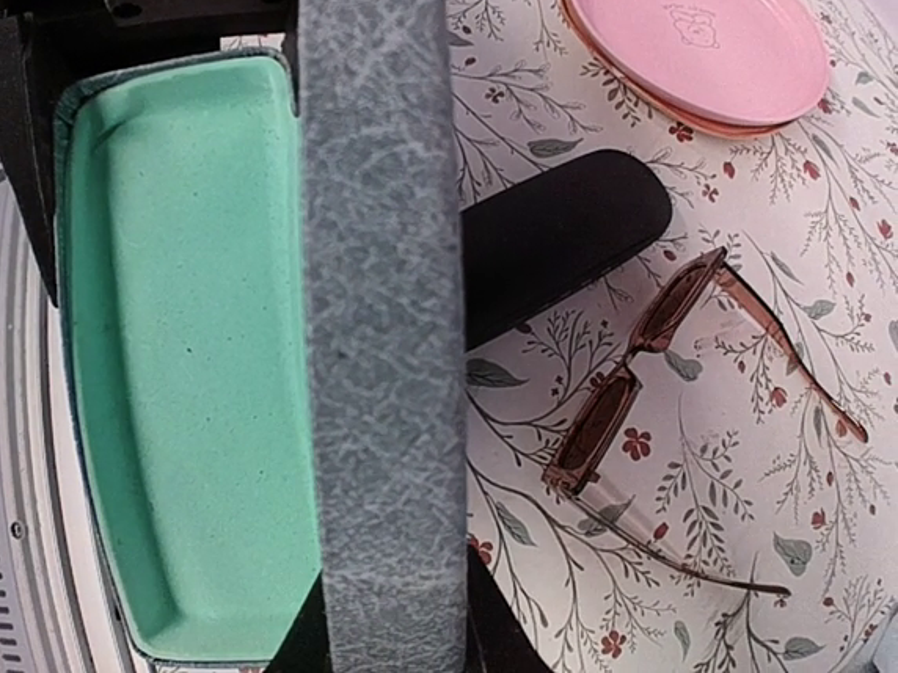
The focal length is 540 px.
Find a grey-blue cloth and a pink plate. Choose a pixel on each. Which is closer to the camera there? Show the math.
Grey-blue cloth: pixel (383, 280), depth ≈ 5.3 cm
Pink plate: pixel (686, 14), depth ≈ 31.4 cm
Comparison: 5.3 < 31.4
Answer: grey-blue cloth
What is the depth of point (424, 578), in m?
0.055
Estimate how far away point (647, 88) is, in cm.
28.1
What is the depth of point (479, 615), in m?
0.067
